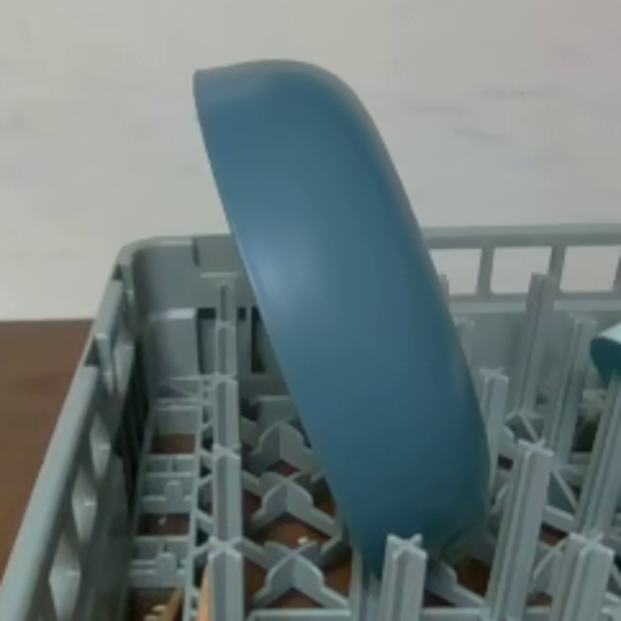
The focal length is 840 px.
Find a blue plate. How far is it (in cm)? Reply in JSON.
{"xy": [324, 227], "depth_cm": 22.7}
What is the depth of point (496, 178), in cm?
53.4
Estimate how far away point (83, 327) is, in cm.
59.8
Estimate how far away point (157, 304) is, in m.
0.452
